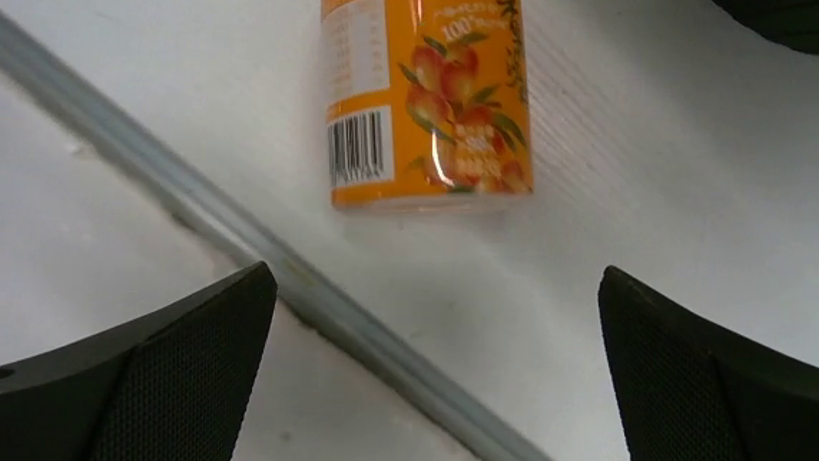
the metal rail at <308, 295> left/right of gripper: left
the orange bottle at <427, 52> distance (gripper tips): 6.0 cm
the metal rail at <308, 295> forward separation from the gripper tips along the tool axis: 3.7 cm
